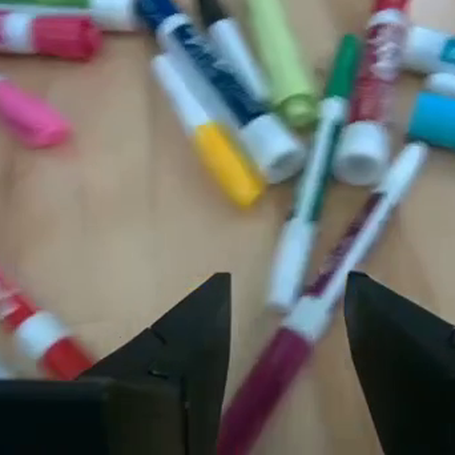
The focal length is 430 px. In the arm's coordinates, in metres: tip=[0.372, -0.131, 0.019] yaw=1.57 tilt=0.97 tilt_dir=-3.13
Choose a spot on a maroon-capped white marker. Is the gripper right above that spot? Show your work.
Maroon-capped white marker: at (269, 367)
Spot straight below the gripper: (287, 325)
Offset right in the picture ≈ -0.006 m
Offset up in the picture ≈ -0.011 m
Picture right, in the arm's axes = (cos(yaw), sin(yaw)) = (cos(1.57), sin(1.57)) = (0.001, 1.000)
Picture up, in the arm's axes = (-sin(yaw), cos(yaw)) = (-1.000, 0.001)
Move = offset right × picture right + offset up × picture up = -0.006 × (0.001, 1.000) + (-0.011) × (-1.000, 0.001) = (0.011, -0.006) m
Target = tip + move = (0.372, -0.131) + (0.011, -0.006) = (0.383, -0.137) m
Length of the move = √(0.011² + (-0.006)²) = 0.013 m
Lined up (within 0.02 m)? 0.013 < 0.02, so yes
